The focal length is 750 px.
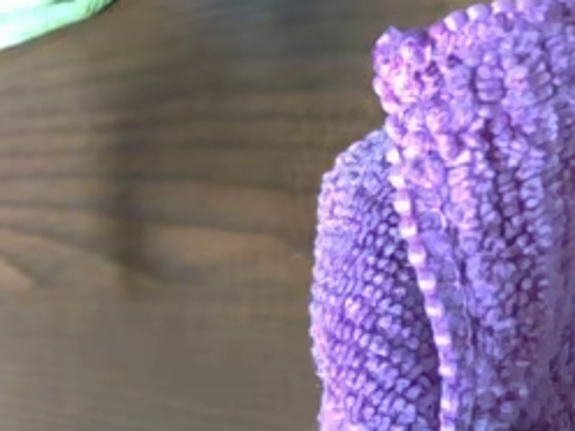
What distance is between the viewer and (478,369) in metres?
0.08

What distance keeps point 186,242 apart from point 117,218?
0.04 meters

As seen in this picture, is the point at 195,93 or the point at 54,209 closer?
the point at 195,93

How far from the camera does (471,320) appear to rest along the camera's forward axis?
84 mm

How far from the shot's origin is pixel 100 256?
29.8cm

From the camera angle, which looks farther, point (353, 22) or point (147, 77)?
point (147, 77)

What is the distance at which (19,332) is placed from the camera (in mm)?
321

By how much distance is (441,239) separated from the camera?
0.09 m

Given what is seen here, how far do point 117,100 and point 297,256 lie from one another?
119mm

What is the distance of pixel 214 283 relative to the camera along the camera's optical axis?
255mm

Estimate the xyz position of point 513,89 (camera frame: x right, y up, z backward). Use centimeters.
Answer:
(2.9, 1.7, -9.5)

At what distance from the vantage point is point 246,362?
0.24 metres

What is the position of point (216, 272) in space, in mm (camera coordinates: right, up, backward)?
(-22, -19, -255)

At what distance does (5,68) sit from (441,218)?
1.072ft

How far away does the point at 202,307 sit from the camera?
0.26m

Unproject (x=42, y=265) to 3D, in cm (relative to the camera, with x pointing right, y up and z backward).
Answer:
(-9.5, -2.0, -32.1)

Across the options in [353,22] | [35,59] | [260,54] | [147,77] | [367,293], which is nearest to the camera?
[367,293]

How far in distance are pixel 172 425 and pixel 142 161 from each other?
9.8cm

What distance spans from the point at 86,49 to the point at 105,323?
0.388ft

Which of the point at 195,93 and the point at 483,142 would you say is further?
the point at 195,93

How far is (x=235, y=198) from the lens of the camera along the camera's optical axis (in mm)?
256

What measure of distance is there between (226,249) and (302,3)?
8.6 centimetres

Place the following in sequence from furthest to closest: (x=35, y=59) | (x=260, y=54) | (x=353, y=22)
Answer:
(x=35, y=59), (x=260, y=54), (x=353, y=22)
